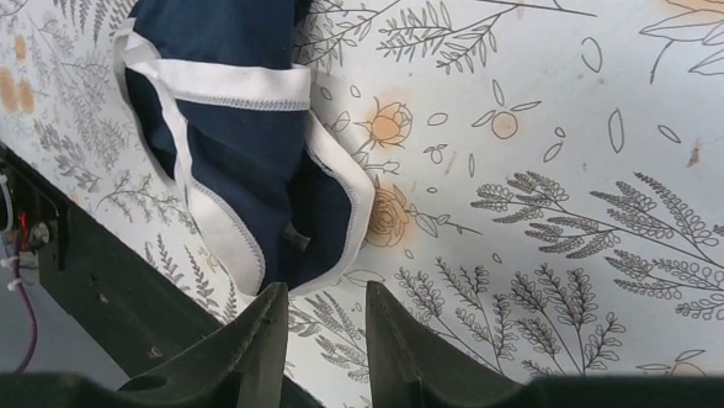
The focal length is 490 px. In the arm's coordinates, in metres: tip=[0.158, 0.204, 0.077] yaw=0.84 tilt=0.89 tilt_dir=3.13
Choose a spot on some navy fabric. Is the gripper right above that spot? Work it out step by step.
Navy fabric: pixel (224, 0)
Where the gripper would land: (427, 248)
Offset right in the picture ≈ -0.069 m
Offset up in the picture ≈ 0.095 m
Picture right, in the arm's axes = (cos(yaw), sin(yaw)) = (cos(0.84), sin(0.84)) = (0.667, 0.745)
Picture up, in the arm's axes = (-sin(yaw), cos(yaw)) = (-0.745, 0.667)
Move = offset right × picture right + offset up × picture up = -0.069 × (0.667, 0.745) + 0.095 × (-0.745, 0.667) = (-0.117, 0.012) m
New position = tip + move = (0.158, 0.204) + (-0.117, 0.012) = (0.041, 0.216) m
Distance to move = √((-0.117)² + 0.012²) = 0.118 m
Lined up (within 0.02 m)? 0.118 ≥ 0.02, so no
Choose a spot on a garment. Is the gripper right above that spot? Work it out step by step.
Garment: pixel (278, 201)
Where the gripper would land: (427, 248)
Offset right in the picture ≈ -0.046 m
Offset up in the picture ≈ 0.019 m
Picture right, in the arm's axes = (cos(yaw), sin(yaw)) = (cos(0.84), sin(0.84)) = (0.667, 0.745)
Picture up, in the arm's axes = (-sin(yaw), cos(yaw)) = (-0.745, 0.667)
Move = offset right × picture right + offset up × picture up = -0.046 × (0.667, 0.745) + 0.019 × (-0.745, 0.667) = (-0.045, -0.022) m
New position = tip + move = (0.158, 0.204) + (-0.045, -0.022) = (0.113, 0.182) m
Distance to move = √((-0.045)² + (-0.022)²) = 0.050 m
Lined up (within 0.02 m)? 0.050 ≥ 0.02, so no
